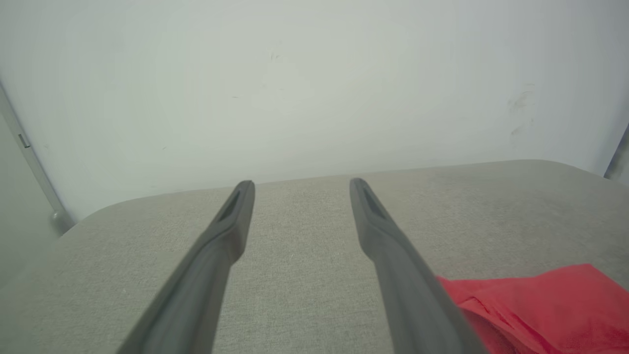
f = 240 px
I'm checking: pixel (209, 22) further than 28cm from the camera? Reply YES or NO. YES
